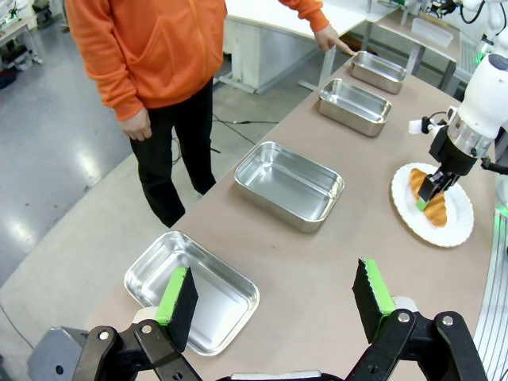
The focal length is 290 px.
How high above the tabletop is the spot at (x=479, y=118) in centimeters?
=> 25.9 cm
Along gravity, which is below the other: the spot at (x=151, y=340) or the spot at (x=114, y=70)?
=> the spot at (x=114, y=70)
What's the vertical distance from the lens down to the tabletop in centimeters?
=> 44.8 cm
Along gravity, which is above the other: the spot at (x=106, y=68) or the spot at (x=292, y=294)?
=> the spot at (x=106, y=68)
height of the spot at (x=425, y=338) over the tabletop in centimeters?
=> 35.5 cm
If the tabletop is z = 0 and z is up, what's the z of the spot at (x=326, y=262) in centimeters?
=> 0.0 cm
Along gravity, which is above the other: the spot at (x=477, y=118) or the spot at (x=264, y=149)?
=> the spot at (x=477, y=118)
